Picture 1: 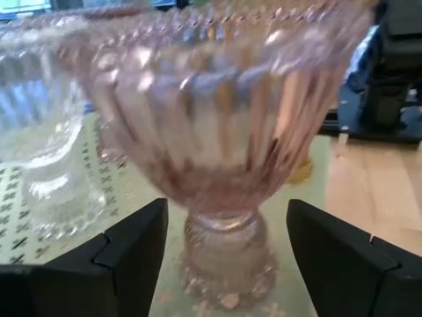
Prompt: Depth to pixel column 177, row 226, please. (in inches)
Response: 5.4

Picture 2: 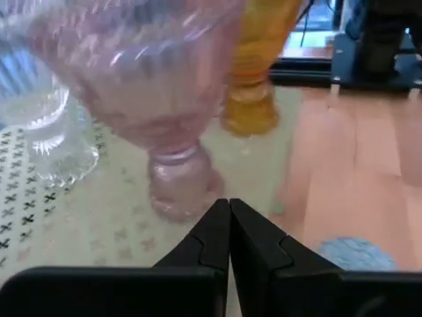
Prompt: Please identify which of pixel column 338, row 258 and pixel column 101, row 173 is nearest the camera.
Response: pixel column 101, row 173

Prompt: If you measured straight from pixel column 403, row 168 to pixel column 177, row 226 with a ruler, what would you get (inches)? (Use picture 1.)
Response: 14.4

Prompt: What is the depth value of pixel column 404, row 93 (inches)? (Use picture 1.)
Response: 16.2

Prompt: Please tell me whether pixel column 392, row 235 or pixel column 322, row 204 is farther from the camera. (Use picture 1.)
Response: pixel column 392, row 235

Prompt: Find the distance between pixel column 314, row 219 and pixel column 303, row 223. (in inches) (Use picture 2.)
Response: 0.5

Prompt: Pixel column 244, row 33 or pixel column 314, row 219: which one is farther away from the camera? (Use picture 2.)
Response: pixel column 314, row 219

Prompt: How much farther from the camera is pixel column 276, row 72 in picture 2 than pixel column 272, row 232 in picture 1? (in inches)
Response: 14.6

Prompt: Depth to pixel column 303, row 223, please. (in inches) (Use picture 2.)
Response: 11.2

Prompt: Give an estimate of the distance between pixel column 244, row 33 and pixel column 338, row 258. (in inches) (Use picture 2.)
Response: 6.7

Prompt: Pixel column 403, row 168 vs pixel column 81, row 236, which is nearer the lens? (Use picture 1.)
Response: pixel column 81, row 236

